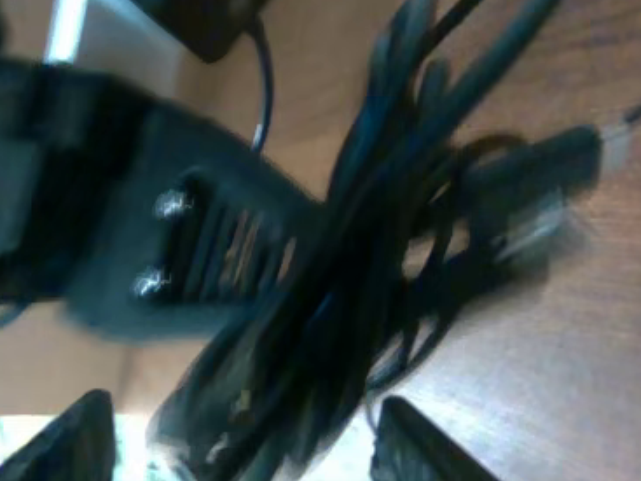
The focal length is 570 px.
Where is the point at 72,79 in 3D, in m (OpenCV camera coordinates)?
(-0.059, -0.038, 0.127)

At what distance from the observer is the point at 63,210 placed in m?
0.140

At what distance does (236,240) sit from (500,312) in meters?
0.171

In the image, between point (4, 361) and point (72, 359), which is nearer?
point (4, 361)

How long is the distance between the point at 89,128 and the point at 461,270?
0.096 meters

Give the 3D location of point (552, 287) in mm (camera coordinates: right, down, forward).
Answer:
(98, 20, 257)

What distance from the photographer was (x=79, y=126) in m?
0.132

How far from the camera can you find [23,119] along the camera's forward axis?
0.128 meters

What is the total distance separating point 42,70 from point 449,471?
0.397 ft

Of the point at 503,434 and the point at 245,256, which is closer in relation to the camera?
the point at 245,256

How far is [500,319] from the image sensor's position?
0.912ft

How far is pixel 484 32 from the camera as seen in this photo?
0.298m

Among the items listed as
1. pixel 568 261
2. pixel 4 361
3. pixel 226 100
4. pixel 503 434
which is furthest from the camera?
pixel 4 361

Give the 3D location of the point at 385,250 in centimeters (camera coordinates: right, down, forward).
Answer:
(1.5, 0.2, 13.8)

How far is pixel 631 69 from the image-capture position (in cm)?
23.4

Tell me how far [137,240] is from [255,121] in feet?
1.321

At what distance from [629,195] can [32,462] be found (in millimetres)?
230

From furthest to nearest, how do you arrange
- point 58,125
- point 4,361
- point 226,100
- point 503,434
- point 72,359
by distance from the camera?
point 72,359
point 4,361
point 226,100
point 503,434
point 58,125

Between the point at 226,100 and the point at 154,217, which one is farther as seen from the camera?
the point at 226,100

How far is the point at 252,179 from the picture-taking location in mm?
145

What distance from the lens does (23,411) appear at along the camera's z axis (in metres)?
0.830

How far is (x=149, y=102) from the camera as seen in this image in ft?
0.474

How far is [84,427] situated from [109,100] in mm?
89
